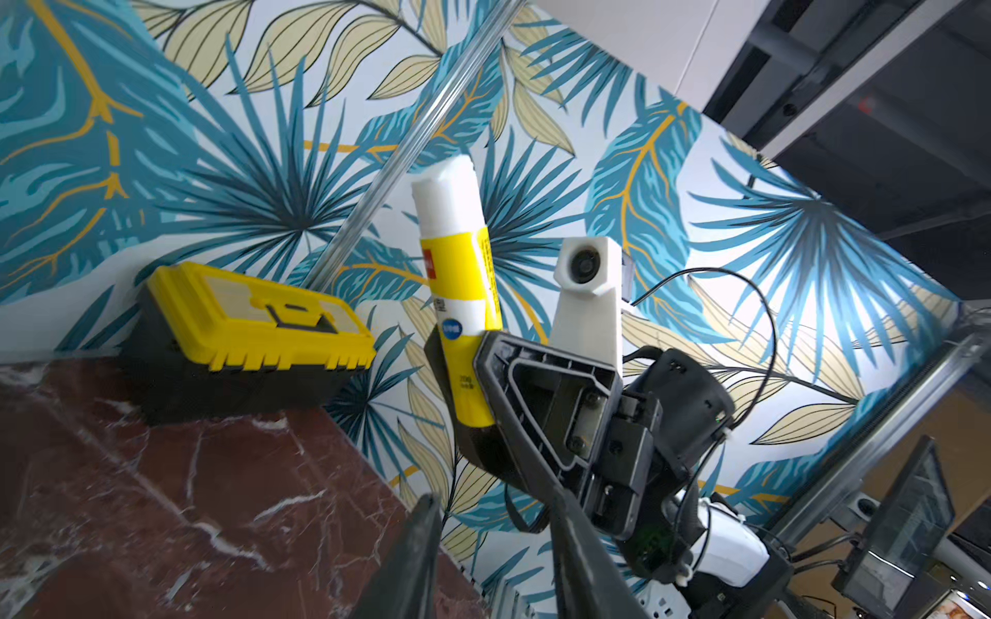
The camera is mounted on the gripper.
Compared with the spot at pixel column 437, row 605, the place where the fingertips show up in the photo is higher.
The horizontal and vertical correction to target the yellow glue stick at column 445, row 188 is 1.6 centimeters to the left and 7.0 centimeters up.
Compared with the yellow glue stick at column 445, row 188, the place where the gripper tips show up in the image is lower.
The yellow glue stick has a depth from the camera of 11.4 centimeters.
